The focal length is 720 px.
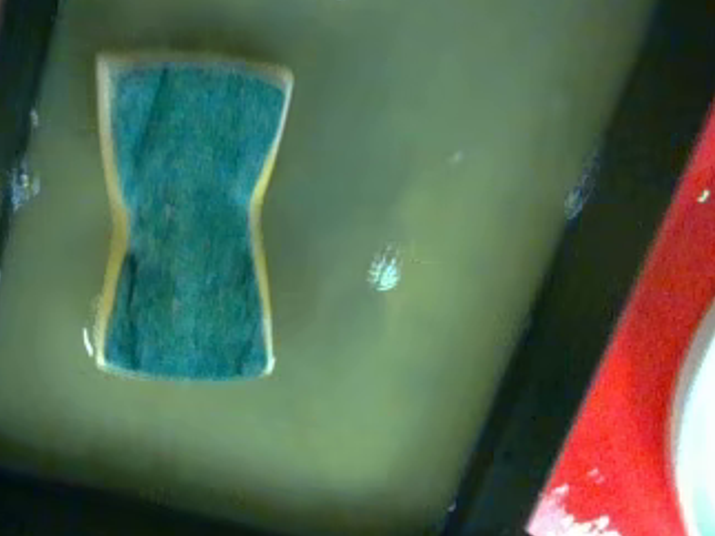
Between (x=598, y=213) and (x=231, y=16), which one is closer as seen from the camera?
(x=231, y=16)

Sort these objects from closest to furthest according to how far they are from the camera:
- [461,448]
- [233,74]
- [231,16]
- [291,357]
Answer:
[233,74]
[231,16]
[291,357]
[461,448]

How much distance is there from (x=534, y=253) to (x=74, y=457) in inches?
6.74

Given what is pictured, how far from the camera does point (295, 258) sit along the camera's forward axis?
0.773 feet

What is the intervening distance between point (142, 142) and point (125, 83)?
0.016 m

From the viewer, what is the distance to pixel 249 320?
20.8 cm

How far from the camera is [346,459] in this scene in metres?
0.255

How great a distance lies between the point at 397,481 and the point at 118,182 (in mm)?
144

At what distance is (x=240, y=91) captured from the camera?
0.196 meters

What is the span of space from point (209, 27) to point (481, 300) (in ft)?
0.410

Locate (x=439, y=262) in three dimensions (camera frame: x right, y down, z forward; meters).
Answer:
(0.026, -0.001, 0.247)

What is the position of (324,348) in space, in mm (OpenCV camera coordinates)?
(-12, 28, 245)

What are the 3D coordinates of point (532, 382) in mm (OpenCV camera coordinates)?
(58, 39, 253)

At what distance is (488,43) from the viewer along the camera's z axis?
0.237 m

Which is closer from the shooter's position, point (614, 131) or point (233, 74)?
point (233, 74)

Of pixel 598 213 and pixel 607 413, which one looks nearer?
pixel 598 213

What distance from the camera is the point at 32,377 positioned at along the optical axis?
223 mm

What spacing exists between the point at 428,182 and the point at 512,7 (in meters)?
0.058

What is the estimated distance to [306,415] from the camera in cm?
24.8

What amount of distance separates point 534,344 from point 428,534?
81 mm

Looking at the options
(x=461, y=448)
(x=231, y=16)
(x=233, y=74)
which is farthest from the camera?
(x=461, y=448)

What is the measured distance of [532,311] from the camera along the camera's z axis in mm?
257

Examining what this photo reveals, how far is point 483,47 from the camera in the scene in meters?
0.237
